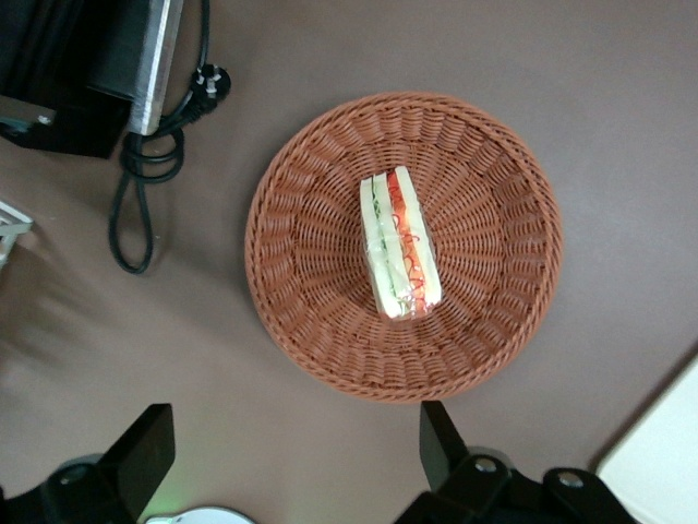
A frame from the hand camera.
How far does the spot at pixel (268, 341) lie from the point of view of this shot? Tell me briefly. 47 cm, roughly.
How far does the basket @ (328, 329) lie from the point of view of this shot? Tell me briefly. 45 cm, roughly.
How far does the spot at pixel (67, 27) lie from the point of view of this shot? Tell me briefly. 31 cm, roughly.
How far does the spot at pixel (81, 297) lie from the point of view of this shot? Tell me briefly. 47 cm, roughly.
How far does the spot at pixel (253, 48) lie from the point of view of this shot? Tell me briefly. 42 cm, roughly.
